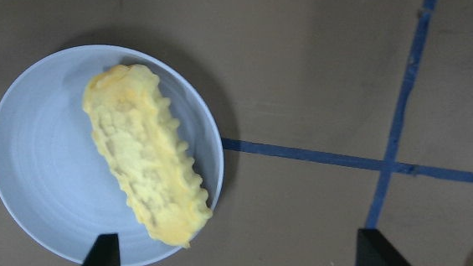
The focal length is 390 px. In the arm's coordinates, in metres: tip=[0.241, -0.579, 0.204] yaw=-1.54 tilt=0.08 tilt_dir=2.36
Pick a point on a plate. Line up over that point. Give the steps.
Plate: pixel (57, 186)
Going straight down, the gripper lands at: (232, 130)
Gap right in the image: about -0.161 m
Gap up in the image: about -0.051 m
Image right, in the arm's axes = (cos(yaw), sin(yaw)) = (cos(-1.54), sin(-1.54)) = (0.031, -1.000)
Image up, in the arm's axes = (-sin(yaw), cos(yaw)) = (1.000, 0.031)
Move = gap right * image right + gap up * image up = -0.161 * (0.031, -1.000) + (-0.051) * (1.000, 0.031) = (-0.056, 0.159) m
Goal = tip + move = (0.241, -0.579) + (-0.056, 0.159) = (0.185, -0.420) m
Distance to move = sqrt((-0.056)^2 + 0.159^2) = 0.169 m
Lined up before the move (within 0.02 m)? 0.169 >= 0.02, so no
